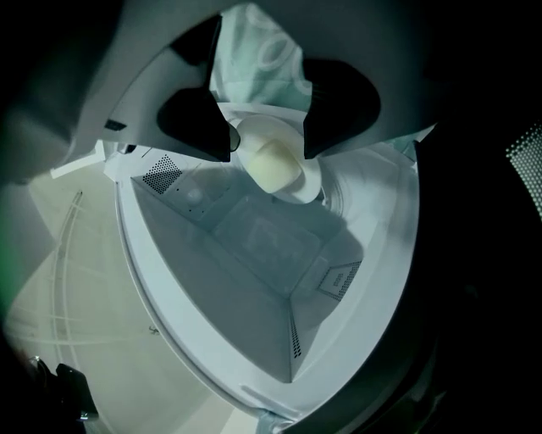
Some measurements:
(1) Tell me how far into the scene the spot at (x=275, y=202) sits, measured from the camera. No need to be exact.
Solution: 32 cm
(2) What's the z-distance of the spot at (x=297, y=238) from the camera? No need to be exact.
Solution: 32 cm
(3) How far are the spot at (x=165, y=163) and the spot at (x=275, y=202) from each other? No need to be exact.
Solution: 24 cm
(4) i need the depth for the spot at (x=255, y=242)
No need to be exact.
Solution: 34 cm
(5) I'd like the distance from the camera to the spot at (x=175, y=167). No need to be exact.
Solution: 18 cm
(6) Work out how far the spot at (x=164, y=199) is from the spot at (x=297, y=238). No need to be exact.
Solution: 31 cm
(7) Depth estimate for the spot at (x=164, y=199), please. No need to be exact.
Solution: 19 cm
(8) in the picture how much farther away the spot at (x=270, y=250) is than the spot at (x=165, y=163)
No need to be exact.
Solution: 16 cm
